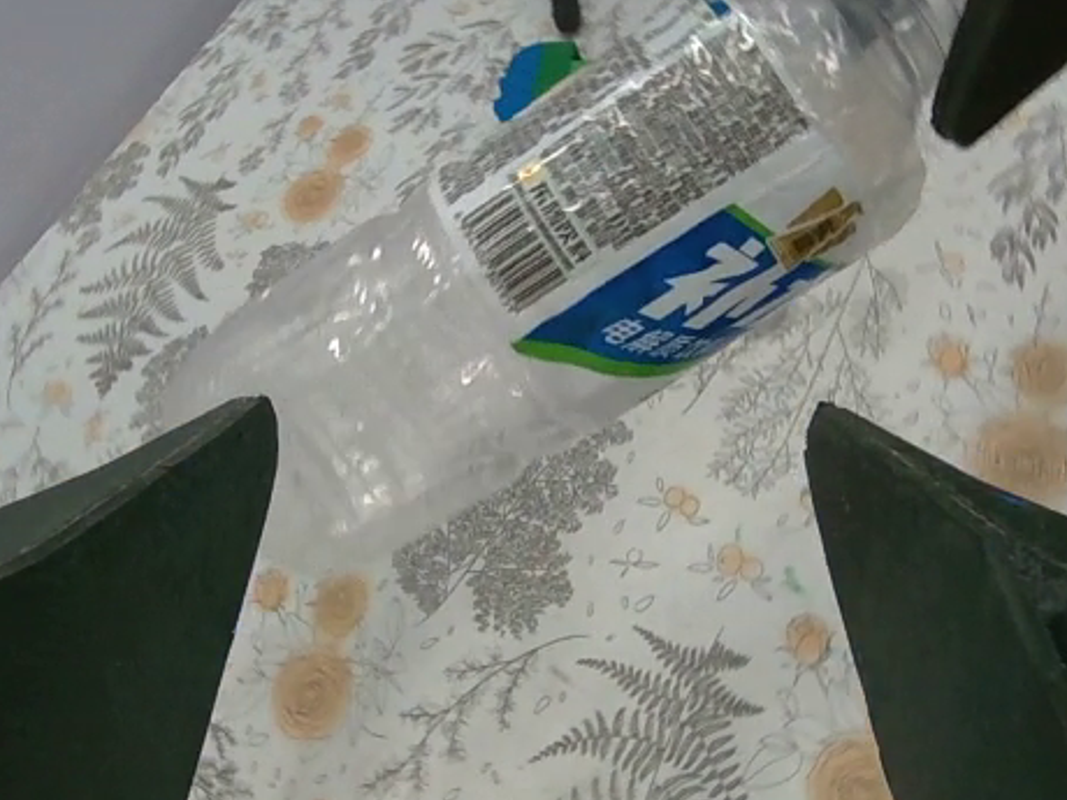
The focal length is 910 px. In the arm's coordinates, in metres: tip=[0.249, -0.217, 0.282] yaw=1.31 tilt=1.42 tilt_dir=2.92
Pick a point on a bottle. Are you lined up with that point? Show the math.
Bottle: at (724, 161)
Where the gripper would land, going straight down: (727, 680)
Offset right in the picture: about 0.033 m
Offset up in the picture: about 0.045 m
Picture right, in the arm's axes = (cos(yaw), sin(yaw)) = (cos(1.31), sin(1.31)) = (0.258, 0.966)
Picture up, in the arm's axes = (-sin(yaw), cos(yaw)) = (-0.966, 0.258)
Move = offset right * picture right + offset up * picture up = 0.033 * (0.258, 0.966) + 0.045 * (-0.966, 0.258) = (-0.035, 0.043) m
New position = tip + move = (0.249, -0.217) + (-0.035, 0.043) = (0.214, -0.174) m
Length of the move = sqrt((-0.035)^2 + 0.043^2) = 0.055 m
Lined up (within 0.02 m)? 0.055 >= 0.02, so no
